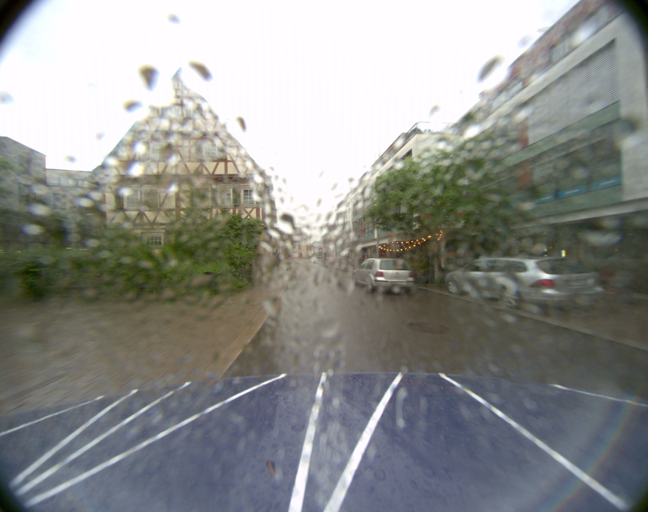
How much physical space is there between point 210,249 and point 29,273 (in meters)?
6.20

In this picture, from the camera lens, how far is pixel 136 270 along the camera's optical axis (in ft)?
29.0

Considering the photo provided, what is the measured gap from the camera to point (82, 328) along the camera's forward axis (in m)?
5.38

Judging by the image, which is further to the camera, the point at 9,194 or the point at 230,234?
the point at 230,234

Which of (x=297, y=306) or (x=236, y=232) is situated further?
(x=236, y=232)

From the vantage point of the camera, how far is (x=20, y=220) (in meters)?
22.8

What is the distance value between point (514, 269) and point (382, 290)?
382 centimetres

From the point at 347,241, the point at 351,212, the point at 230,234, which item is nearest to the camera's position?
the point at 230,234

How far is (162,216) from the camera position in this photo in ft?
47.4

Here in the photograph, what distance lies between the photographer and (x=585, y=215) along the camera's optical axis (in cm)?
912

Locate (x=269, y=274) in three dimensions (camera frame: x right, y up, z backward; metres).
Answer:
(-4.72, -1.30, -19.10)

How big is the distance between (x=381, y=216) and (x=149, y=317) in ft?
34.4

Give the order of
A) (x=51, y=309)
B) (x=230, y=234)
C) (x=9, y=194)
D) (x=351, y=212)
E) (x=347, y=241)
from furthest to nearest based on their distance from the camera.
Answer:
(x=347, y=241) > (x=351, y=212) > (x=230, y=234) > (x=9, y=194) > (x=51, y=309)

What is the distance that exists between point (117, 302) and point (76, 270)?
14.2 ft

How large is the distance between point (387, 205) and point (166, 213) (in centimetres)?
1357

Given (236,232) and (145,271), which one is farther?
(236,232)

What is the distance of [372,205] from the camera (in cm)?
1392

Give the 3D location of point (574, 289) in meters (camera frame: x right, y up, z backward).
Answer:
(5.97, -0.74, -5.46)

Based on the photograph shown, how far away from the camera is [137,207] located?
14.4 meters

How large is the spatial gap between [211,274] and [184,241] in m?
3.18

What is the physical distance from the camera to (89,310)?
7276 millimetres

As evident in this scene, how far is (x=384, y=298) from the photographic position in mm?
8704

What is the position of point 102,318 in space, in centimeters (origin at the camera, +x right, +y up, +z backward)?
(-610, -165, -623)
